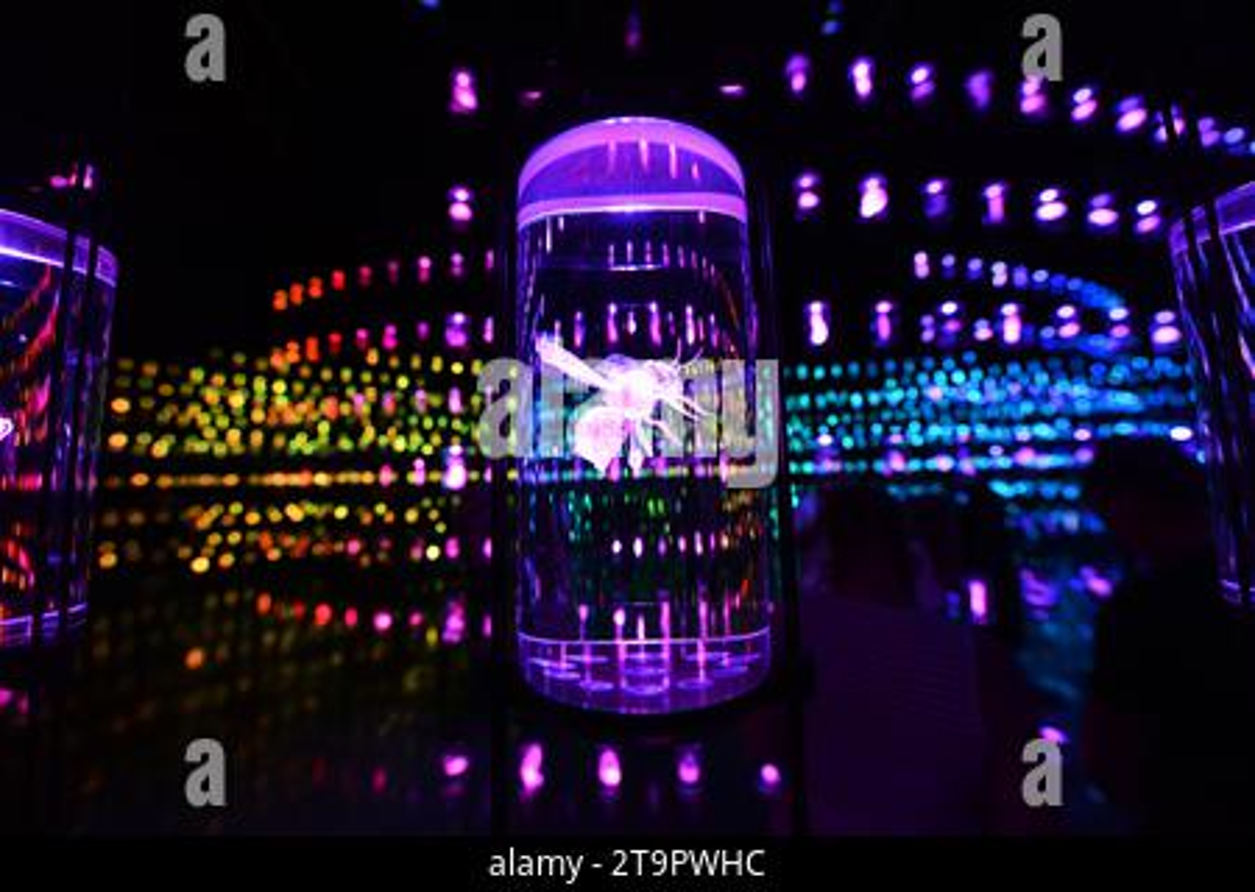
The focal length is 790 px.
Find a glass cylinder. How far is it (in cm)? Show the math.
Pixel: (640, 425)
Edges: (628, 118), (651, 709)
Span in pixels = sqrt((651 - 628)^2 + (709 - 118)^2) = 591 px
Physical span ≈ 50.0 cm
Distance = focal length * physical span / span in pixels = 790 * 50.0 / 591 = 66.8 cm
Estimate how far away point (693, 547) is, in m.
0.670
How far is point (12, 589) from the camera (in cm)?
66.4
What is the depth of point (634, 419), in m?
0.646
